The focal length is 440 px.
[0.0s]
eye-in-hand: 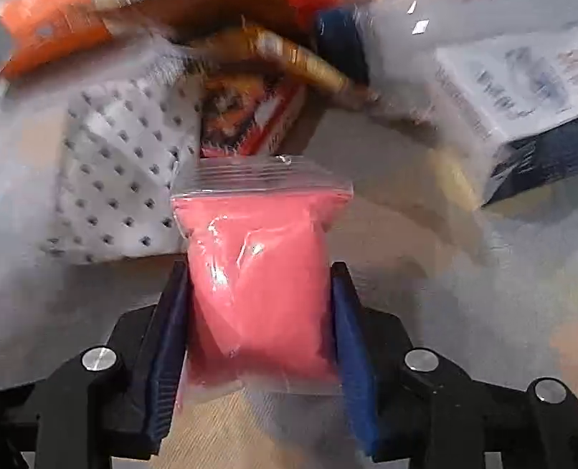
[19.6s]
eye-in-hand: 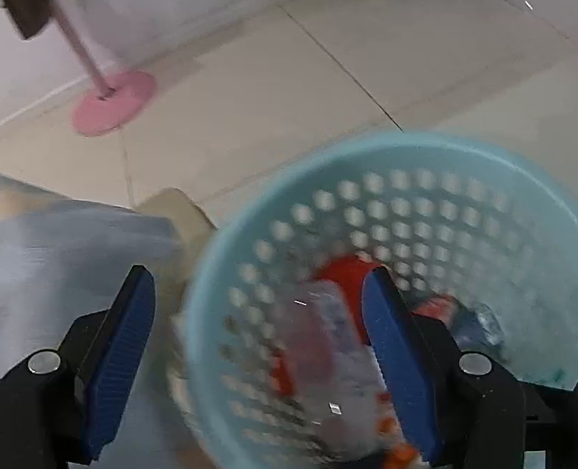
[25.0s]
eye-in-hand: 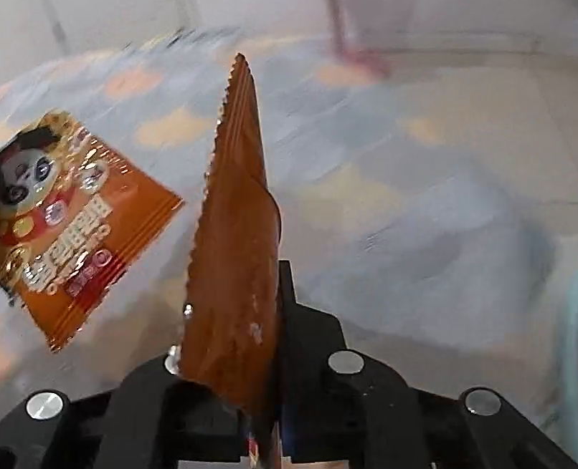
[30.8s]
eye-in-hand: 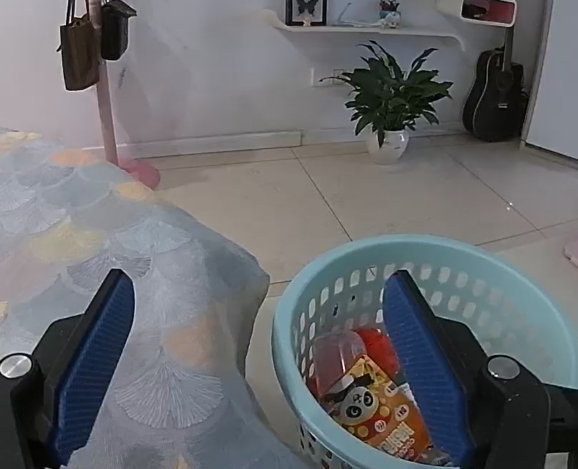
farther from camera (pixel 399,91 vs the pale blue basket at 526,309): pixel 399,91
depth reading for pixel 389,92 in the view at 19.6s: 1.27 m
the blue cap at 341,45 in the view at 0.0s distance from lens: 0.17 m
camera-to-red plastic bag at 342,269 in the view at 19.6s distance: 0.38 m
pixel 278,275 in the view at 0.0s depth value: 0.11 m
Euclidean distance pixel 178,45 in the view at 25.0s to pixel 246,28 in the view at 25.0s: 1.57 m
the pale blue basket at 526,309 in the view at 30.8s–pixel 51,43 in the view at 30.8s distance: 1.82 m
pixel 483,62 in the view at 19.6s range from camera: 1.26 m
